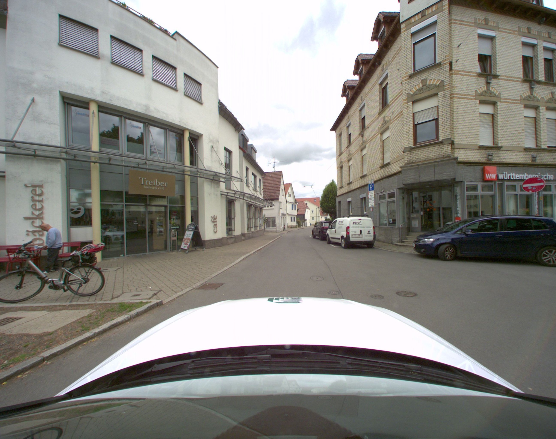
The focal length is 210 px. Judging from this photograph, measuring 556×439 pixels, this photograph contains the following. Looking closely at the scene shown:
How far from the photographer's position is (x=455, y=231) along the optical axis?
7.41m

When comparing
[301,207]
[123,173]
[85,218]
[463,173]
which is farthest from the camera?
[301,207]

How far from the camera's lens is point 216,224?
12.2 meters

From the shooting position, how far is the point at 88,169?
8247 millimetres

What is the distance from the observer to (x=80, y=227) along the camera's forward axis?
8.10 metres

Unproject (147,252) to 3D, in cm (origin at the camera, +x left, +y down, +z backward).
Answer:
(687, 171, -1062)

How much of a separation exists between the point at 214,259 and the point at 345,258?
5.21 metres

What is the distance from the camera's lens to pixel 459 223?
8421 millimetres

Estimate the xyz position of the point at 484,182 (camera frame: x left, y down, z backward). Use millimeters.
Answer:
(-9527, -1654, -9794)

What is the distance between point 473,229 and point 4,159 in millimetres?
17176

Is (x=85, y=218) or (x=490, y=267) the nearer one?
(x=490, y=267)

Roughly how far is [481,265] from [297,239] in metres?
11.5

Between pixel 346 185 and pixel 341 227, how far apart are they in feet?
30.5

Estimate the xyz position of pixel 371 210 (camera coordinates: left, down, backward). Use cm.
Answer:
(-628, -56, -1452)

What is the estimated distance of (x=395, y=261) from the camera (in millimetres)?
7275

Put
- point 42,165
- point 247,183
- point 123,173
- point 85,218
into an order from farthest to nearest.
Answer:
point 247,183, point 123,173, point 85,218, point 42,165

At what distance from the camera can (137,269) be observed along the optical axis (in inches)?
270

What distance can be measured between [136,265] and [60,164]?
14.7 feet

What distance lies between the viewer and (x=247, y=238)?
57.5 feet

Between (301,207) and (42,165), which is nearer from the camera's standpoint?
(42,165)

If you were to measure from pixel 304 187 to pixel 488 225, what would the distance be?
1016 inches

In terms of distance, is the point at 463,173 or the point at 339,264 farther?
the point at 463,173

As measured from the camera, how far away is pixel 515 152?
10.3 m
